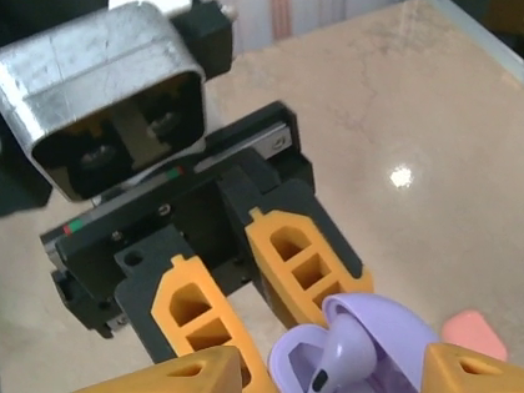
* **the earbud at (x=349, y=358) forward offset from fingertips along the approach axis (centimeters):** 1.8
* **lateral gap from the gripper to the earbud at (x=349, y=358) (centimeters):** right 0.4
